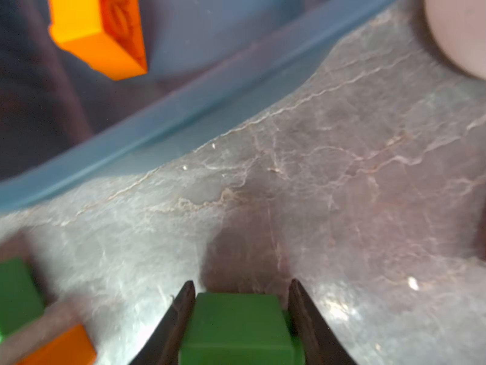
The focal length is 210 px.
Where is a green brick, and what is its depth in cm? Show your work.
Location: (236, 332)
Edges: (186, 328), (288, 328)
Apparent size = 288 - 186 = 102 px
Real size ≈ 3.7 cm
Distance from the camera = focal length · real size / apparent size = 210 · 3.7 / 102 = 7.6 cm
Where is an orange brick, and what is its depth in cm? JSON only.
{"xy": [94, 28], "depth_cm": 7.6}
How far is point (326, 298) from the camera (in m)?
0.099
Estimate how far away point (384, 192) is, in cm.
9.8
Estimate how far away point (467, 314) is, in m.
0.094
